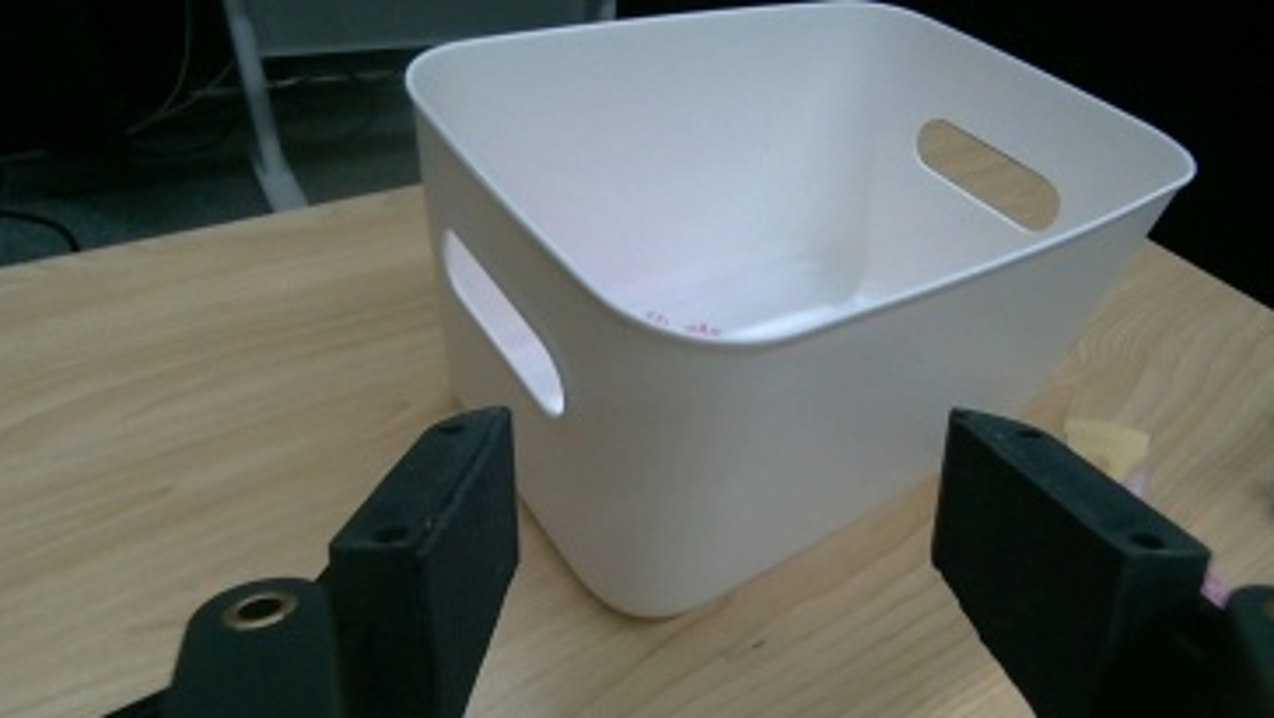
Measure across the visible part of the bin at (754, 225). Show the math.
True size ≈ 25.9 cm
Opposite edges: (449, 346), (1142, 242)
Apparent size = √((1142 - 449)² + (346 - 242)²) = 701 px
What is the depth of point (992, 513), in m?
0.088
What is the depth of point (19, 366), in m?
0.330
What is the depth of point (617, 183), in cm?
35.0
